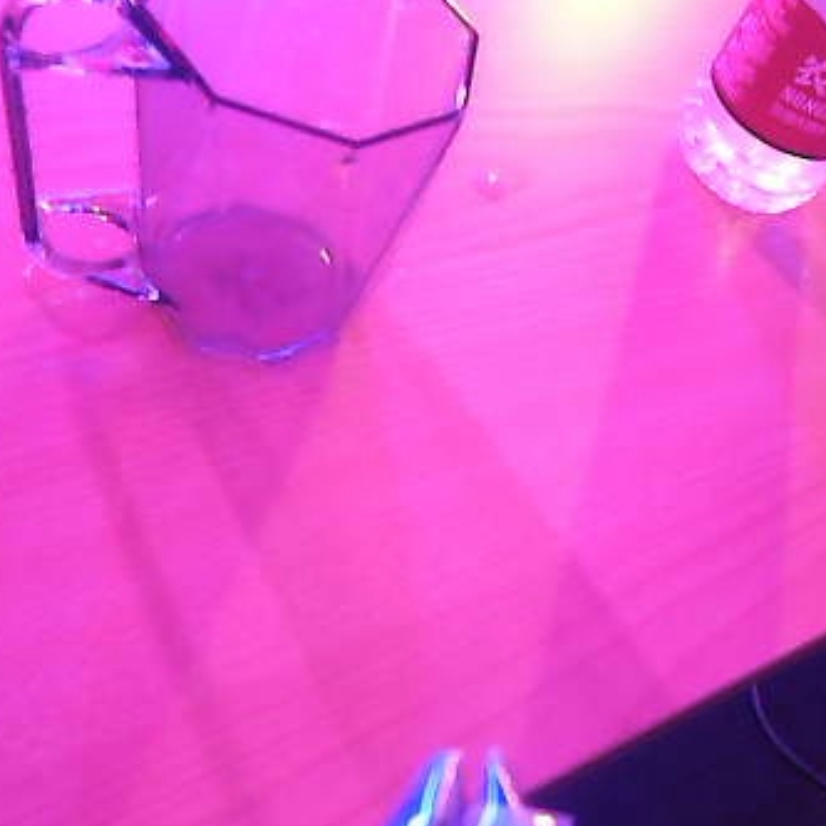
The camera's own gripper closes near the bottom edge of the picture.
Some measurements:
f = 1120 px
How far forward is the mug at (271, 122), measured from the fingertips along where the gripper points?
17.5 centimeters.
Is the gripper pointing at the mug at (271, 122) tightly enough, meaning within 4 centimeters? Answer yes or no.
No.
